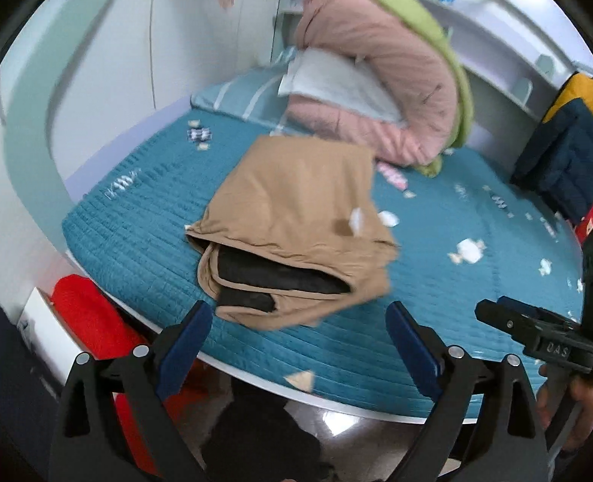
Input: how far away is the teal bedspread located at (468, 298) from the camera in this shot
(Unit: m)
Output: 0.35
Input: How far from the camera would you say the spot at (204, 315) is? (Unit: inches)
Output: 4
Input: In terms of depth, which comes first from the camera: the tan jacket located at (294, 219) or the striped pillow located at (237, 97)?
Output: tan jacket
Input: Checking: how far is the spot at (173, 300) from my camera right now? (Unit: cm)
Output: 27
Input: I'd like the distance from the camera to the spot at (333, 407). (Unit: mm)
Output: 242
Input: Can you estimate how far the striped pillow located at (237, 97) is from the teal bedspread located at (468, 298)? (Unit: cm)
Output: 77
